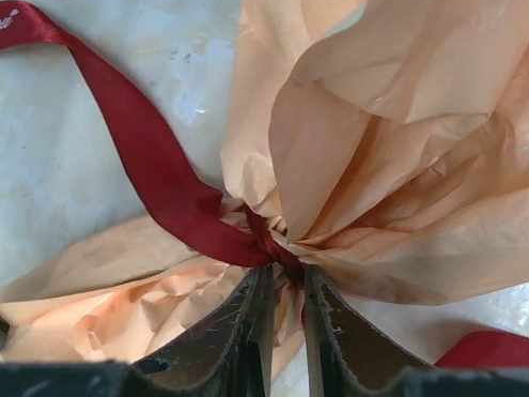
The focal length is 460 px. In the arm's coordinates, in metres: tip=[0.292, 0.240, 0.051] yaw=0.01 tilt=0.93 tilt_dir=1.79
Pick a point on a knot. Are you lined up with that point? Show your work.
Knot: pixel (269, 245)
Where the gripper would land if lowered vertically: (295, 272)
Gap right in the picture ≈ -0.009 m
Gap up in the picture ≈ 0.009 m
Picture right, in the arm's axes = (cos(yaw), sin(yaw)) = (cos(0.01), sin(0.01)) = (1.000, 0.010)
Picture up, in the arm's axes = (-sin(yaw), cos(yaw)) = (-0.010, 1.000)
Move = gap right × picture right + gap up × picture up = -0.009 × (1.000, 0.010) + 0.009 × (-0.010, 1.000) = (-0.009, 0.009) m
New position = tip + move = (0.292, 0.240) + (-0.009, 0.009) = (0.283, 0.249) m
Distance to move = √((-0.009)² + 0.009²) = 0.013 m
Lined up (within 0.02 m)? 0.013 < 0.02, so yes
